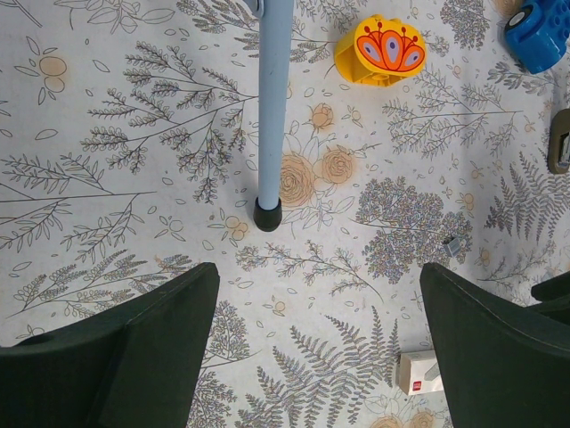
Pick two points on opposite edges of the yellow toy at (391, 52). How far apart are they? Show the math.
Actual size: about 6.8 cm
Opposite edges: (336, 44), (425, 57)
Size in the image = sqrt((425 - 336)^2 + (57 - 44)^2) = 90 px
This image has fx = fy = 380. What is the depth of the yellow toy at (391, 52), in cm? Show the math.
Distance = focal length * actual size / size in the image = 380 * 6.8 / 90 = 28.7 cm
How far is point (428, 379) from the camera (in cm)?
33.0
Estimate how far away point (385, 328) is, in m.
0.327
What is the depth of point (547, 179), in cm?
41.0
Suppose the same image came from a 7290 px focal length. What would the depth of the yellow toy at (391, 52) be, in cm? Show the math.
Distance = focal length * actual size / size in the image = 7290 * 6.8 / 90 = 550.8 cm
